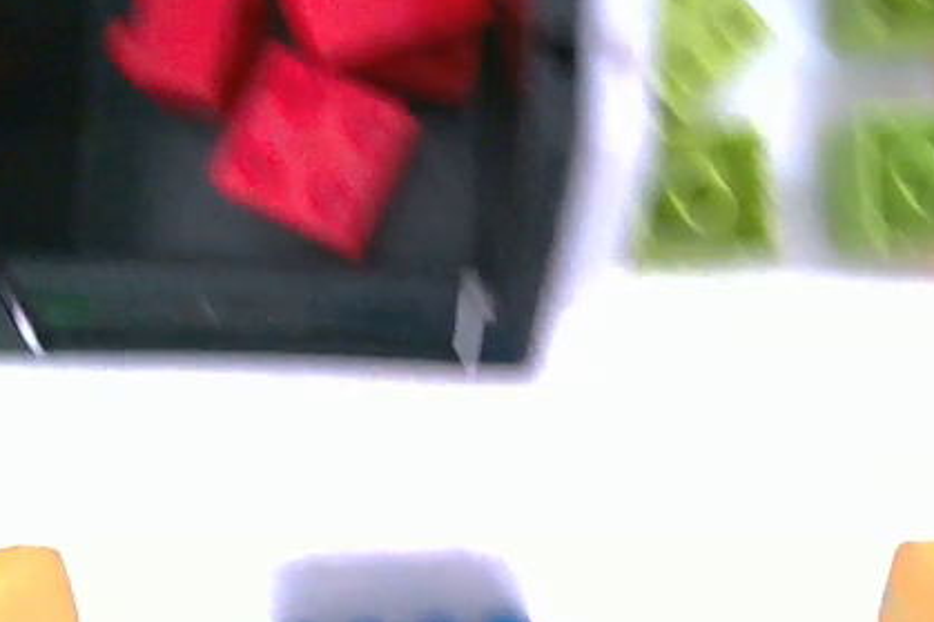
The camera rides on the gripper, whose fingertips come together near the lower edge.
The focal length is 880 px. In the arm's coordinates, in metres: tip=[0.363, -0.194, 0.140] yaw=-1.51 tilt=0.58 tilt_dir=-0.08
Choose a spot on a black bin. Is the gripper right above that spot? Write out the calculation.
Black bin: pixel (215, 308)
Going straight down, the gripper lands at: (425, 463)
Offset right in the image ~ -0.044 m
Offset up in the image ~ 0.035 m
Image right, in the arm's axes = (cos(yaw), sin(yaw)) = (cos(-1.51), sin(-1.51)) = (0.061, -0.998)
Image up, in the arm's axes = (-sin(yaw), cos(yaw)) = (0.998, 0.061)
Move = offset right * image right + offset up * image up = -0.044 * (0.061, -0.998) + 0.035 * (0.998, 0.061) = (0.032, 0.046) m
Target = tip + move = (0.363, -0.194) + (0.032, 0.046) = (0.395, -0.148) m
Distance to move = sqrt(0.032**2 + 0.046**2) = 0.056 m
Lined up (within 0.02 m)? 0.056 >= 0.02, so no
